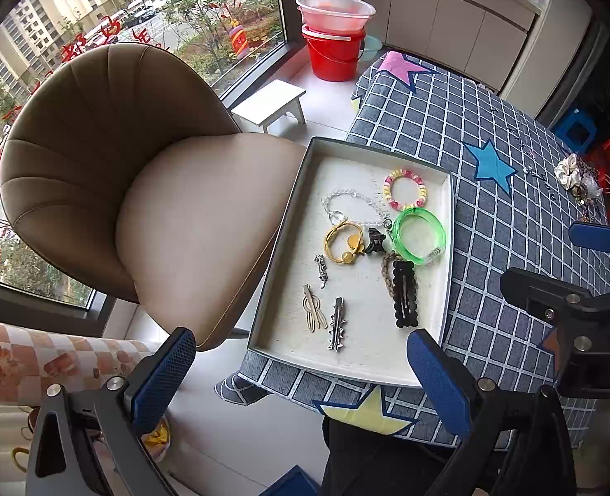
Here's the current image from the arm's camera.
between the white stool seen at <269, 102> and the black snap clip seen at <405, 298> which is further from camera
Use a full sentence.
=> Given the white stool seen at <269, 102> and the black snap clip seen at <405, 298>, the farther one from the lens is the white stool.
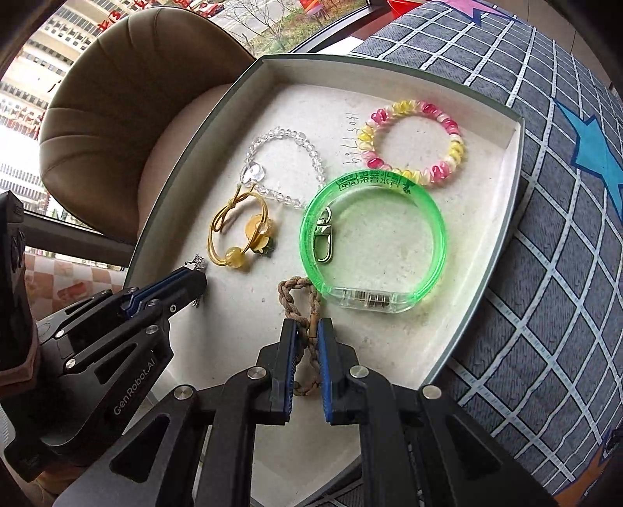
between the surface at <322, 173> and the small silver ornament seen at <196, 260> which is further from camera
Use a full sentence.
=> Given the surface at <322, 173> and the small silver ornament seen at <196, 260>, the farther one from the lens is the small silver ornament seen at <196, 260>.
